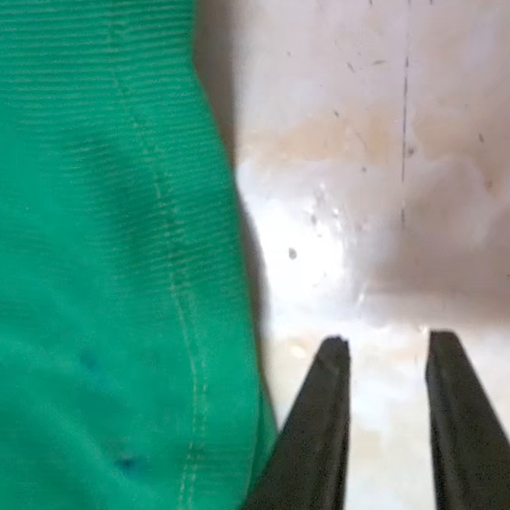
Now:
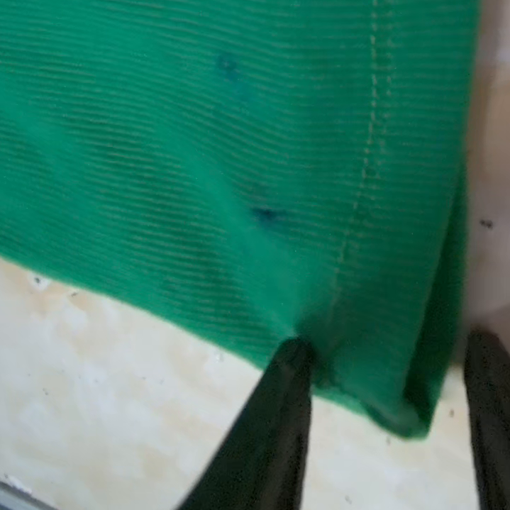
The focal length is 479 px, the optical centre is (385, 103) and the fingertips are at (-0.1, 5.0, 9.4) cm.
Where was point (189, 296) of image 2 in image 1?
out of view
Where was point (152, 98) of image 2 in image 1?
[31, 381]
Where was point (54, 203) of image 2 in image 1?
out of view
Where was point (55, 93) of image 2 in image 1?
out of view
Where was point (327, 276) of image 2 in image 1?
[175, 502]
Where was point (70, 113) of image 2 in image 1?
out of view
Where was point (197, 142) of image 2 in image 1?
[69, 413]
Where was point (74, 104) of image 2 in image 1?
out of view
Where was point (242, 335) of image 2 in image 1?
out of view
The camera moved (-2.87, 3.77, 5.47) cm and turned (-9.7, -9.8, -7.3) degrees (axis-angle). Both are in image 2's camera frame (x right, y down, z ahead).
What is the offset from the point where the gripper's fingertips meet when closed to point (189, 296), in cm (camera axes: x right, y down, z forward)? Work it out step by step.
Match in image 1: out of view, so can't triangulate
Estimated depth ~ 10.4 cm
Right of the camera ~ -4.3 cm
Down from the camera ~ 3.9 cm
Offset = (right, down, depth) - fingertips = (-4.3, 3.9, 10.4) - (-0.1, 5.0, 9.4) = (-4.2, -1.1, 1.0) cm
Is that point where the fingertips would close? maybe
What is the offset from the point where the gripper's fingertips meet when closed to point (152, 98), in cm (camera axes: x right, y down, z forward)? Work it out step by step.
Match in image 1: (31, 381)
Lens distortion: small, but non-square pixels can throw off triangulation
Estimated depth ~ 8.9 cm
Right of the camera = (x - centre x) * depth / focal length = (152 - 385) * 8.9 / 479 = -4.3 cm
Down from the camera = (y - centre y) * depth / focal length = (98 - 103) * 8.9 / 479 = -0.1 cm
Offset = (right, down, depth) - fingertips = (-4.3, -0.1, 8.9) - (-0.1, 5.0, 9.4) = (-4.2, -5.1, -0.5) cm
Is that point where the fingertips would close? no
